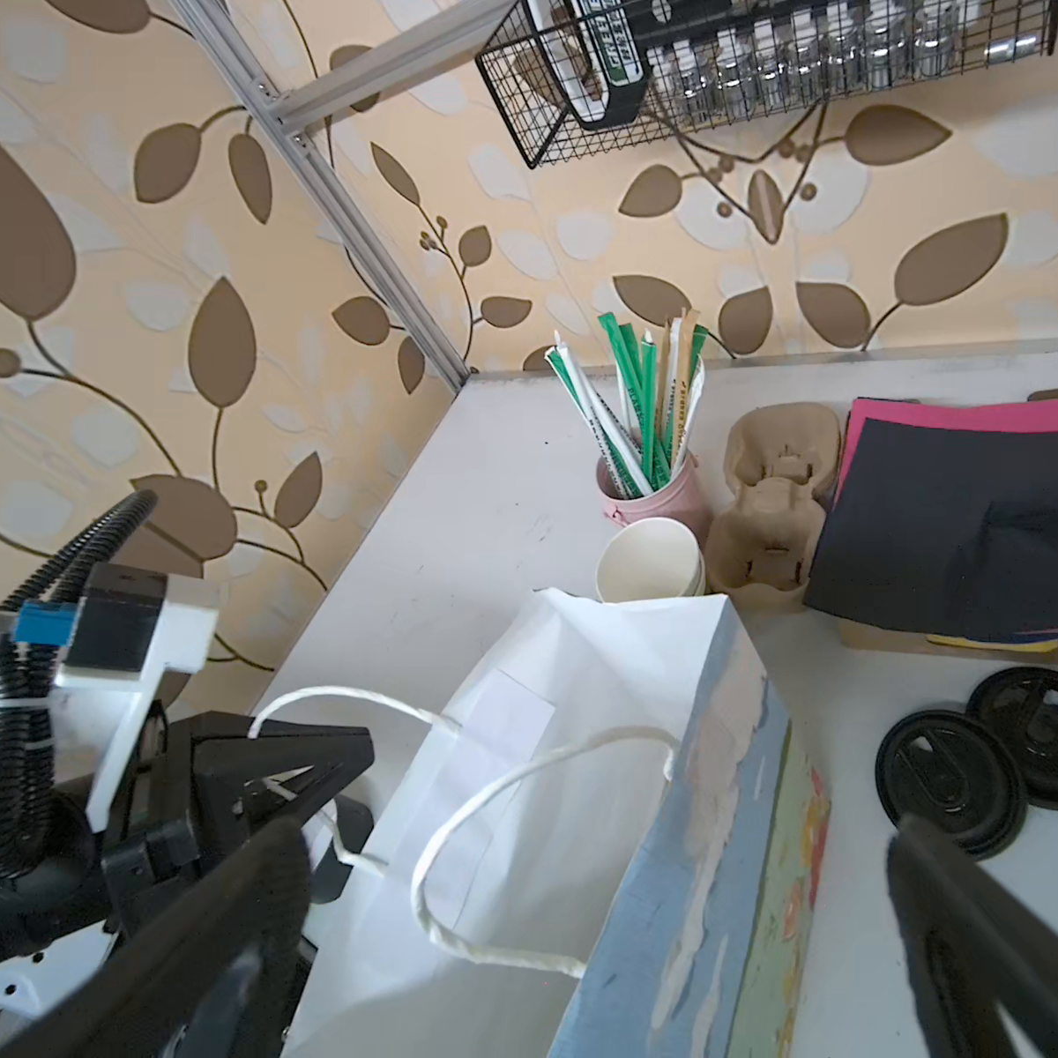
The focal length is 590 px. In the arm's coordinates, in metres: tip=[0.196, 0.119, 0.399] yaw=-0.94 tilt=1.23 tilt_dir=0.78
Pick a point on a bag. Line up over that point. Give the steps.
Bag: at (536, 659)
Spot straight below the gripper: (844, 1020)
Offset right in the image ≈ -0.094 m
Offset up in the image ≈ 0.128 m
Image right, in the arm's axes = (cos(yaw), sin(yaw)) = (cos(-0.94), sin(-0.94)) = (0.590, -0.808)
Image up, in the arm's axes = (-sin(yaw), cos(yaw)) = (0.808, 0.590)
Move = offset right · image right + offset up · image up = -0.094 · (0.590, -0.808) + 0.128 · (0.808, 0.590) = (0.048, 0.151) m
Target = tip + move = (0.196, 0.119) + (0.048, 0.151) = (0.244, 0.270) m
Length of the move = √(0.048² + 0.151²) = 0.158 m
Lined up before the move (within 0.02 m)? 0.158 ≥ 0.02, so no
